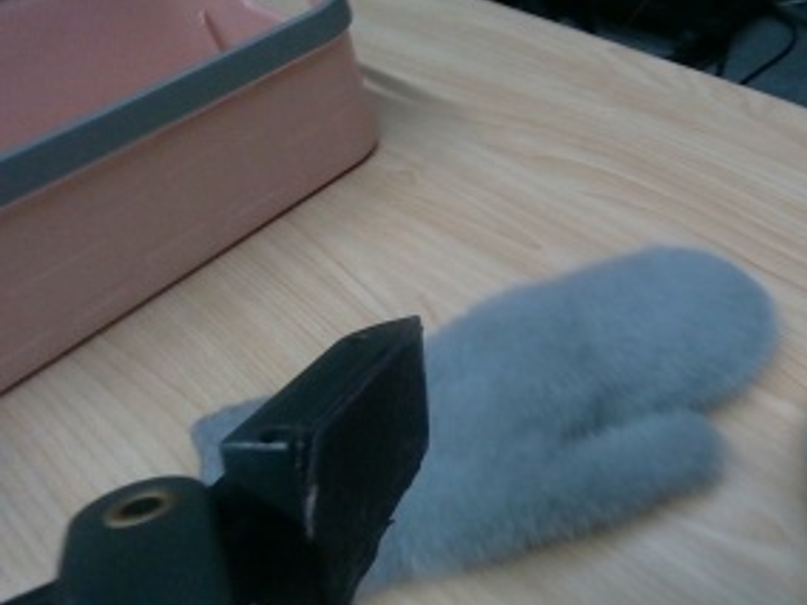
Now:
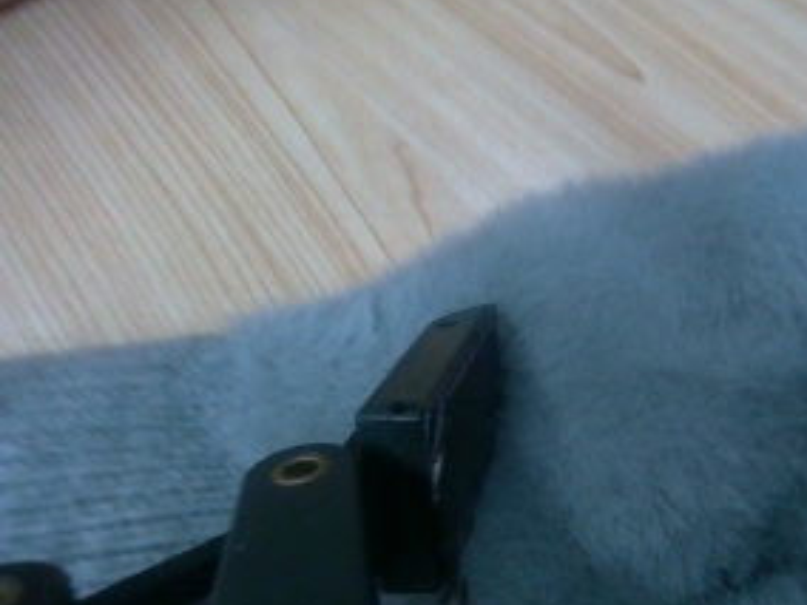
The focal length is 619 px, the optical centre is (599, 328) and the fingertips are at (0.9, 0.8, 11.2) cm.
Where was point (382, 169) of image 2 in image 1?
[413, 307]
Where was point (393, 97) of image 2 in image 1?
[415, 274]
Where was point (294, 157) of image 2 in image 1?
[369, 308]
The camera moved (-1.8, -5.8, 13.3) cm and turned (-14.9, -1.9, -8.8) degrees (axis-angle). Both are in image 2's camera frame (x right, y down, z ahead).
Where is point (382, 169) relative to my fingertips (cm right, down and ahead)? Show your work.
Match in image 1: (413, 307)
Lens distortion: small
Without the rotation = (413, 307) rotated by (14.9, 1.9, 8.8) degrees = (445, 114)
Shift in x = 445 - 382 = 63 px
Pixels from centre = 445 - 599 = -154 px
Depth = (focal length * move right - pixels from centre * move ahead) / shift = (619 * (-1.8) - (-154) * 13.3) / 63 = (-1114.2 - (-2048.2)) / 63 = 934 / 63 = 14.8 cm
Right of the camera = (x - centre x) * depth / focal length = (382 - 599) * 14.8 / 619 = -5.2 cm
Down from the camera = (y - centre y) * depth / focal length = (169 - 328) * 14.8 / 619 = -3.8 cm
Offset = (right, down, depth) - fingertips = (-5.2, -3.8, 14.8) - (0.9, 0.8, 11.2) = (-6.1, -4.6, 3.6) cm
Would the fingertips close on that exact spot? no
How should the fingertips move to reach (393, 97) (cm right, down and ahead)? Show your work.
Match in image 1: (415, 274)
Lens distortion: small
Without the rotation = (415, 274) rotated by (14.9, 1.9, 8.8) degrees = (450, 78)
Shift in x = 450 - 393 = 57 px
Pixels from centre = 450 - 599 = -149 px
Depth = (focal length * move right - pixels from centre * move ahead) / shift = (619 * (-1.8) - (-149) * 13.3) / 57 = (-1114.2 - (-1981.7)) / 57 = 867.5 / 57 = 15.2 cm
Right of the camera = (x - centre x) * depth / focal length = (393 - 599) * 15.2 / 619 = -5.1 cm
Down from the camera = (y - centre y) * depth / focal length = (97 - 328) * 15.2 / 619 = -5.7 cm
Offset = (right, down, depth) - fingertips = (-5.1, -5.7, 15.2) - (0.9, 0.8, 11.2) = (-6.0, -6.5, 4.0) cm
Would the fingertips close on that exact spot? no
